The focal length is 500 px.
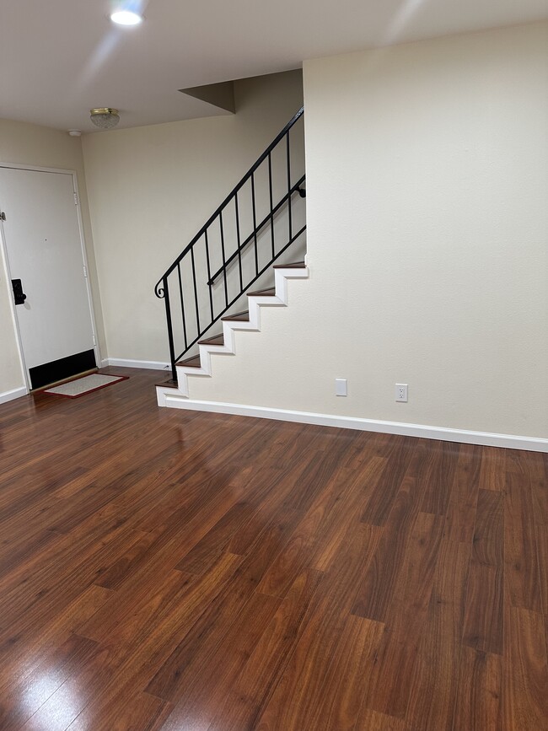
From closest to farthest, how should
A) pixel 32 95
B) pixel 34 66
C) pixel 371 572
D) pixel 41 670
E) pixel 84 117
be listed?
pixel 41 670 → pixel 371 572 → pixel 34 66 → pixel 32 95 → pixel 84 117

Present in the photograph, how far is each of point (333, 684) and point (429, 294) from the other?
238cm

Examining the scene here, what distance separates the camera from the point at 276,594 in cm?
205

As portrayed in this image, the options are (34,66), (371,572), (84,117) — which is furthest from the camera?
(84,117)

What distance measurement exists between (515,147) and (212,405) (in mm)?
2796

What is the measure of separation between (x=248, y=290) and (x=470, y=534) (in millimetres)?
3160

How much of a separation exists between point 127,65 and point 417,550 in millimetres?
3288

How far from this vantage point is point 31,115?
439 centimetres

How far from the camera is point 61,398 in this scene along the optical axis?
4.81 metres

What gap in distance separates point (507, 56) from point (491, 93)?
0.19 m

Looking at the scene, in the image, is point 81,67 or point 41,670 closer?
point 41,670

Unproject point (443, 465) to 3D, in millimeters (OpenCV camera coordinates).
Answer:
(1043, 616, 3094)

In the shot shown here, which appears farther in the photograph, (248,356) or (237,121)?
(237,121)

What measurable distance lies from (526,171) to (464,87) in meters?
0.62

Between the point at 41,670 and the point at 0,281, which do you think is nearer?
the point at 41,670

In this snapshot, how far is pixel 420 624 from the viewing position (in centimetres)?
187

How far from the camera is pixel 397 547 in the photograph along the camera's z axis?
2324 mm

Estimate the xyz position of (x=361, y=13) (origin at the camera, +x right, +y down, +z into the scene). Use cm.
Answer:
(44, -177, 253)

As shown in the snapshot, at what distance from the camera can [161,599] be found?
206 centimetres

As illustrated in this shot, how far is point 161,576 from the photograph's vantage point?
221 cm

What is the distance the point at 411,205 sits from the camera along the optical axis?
322 centimetres

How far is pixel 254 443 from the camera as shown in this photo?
140 inches

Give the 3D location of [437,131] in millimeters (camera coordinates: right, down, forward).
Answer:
(1002, -1427, 3080)
